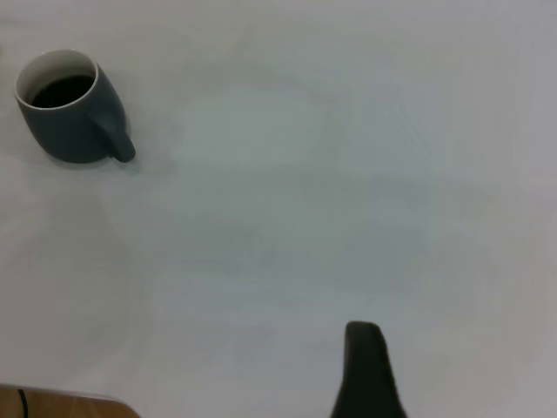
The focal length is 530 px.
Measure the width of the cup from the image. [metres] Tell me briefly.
Around 0.10 m, I'd say.
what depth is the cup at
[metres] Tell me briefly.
Maybe 0.53 m.
